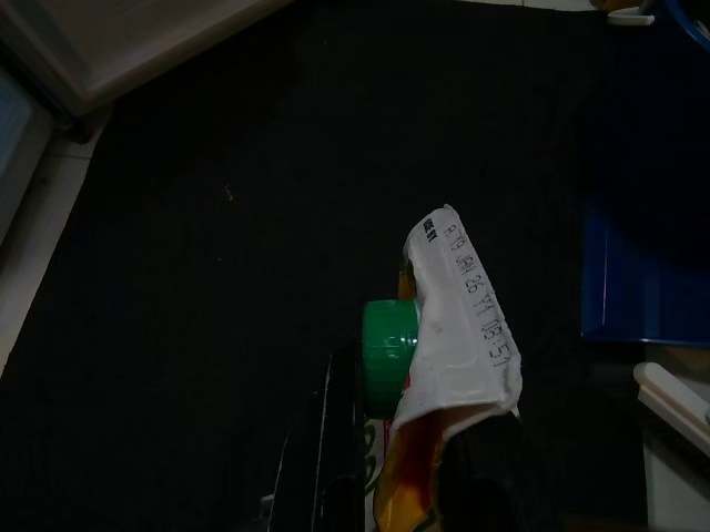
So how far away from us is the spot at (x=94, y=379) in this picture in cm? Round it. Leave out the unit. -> 66
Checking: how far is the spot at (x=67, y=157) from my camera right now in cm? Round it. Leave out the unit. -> 74
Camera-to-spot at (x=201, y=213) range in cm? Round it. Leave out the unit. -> 73
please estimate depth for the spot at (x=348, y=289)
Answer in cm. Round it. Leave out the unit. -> 68
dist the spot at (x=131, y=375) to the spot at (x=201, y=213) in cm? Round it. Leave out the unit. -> 27
